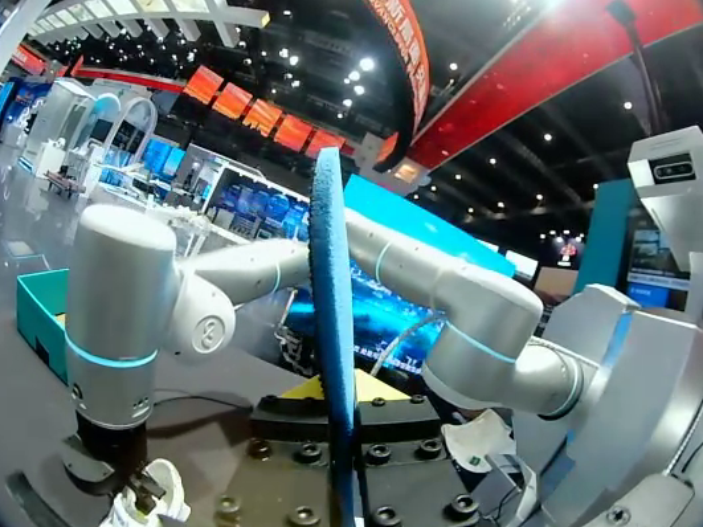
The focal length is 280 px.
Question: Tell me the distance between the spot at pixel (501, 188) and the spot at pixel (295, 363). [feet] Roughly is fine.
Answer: 24 feet

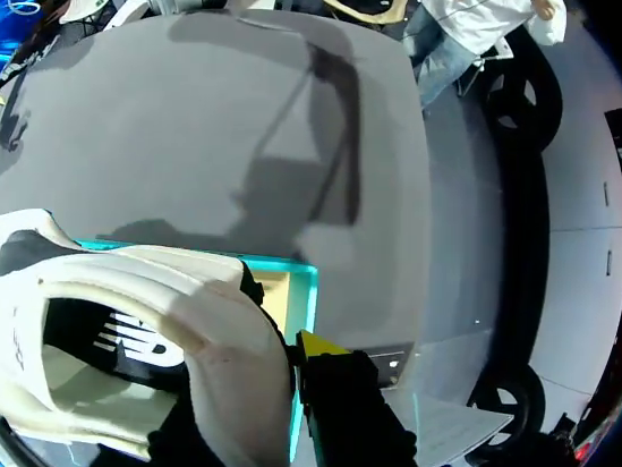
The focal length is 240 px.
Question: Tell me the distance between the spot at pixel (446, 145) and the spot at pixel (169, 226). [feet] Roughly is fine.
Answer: 6 feet

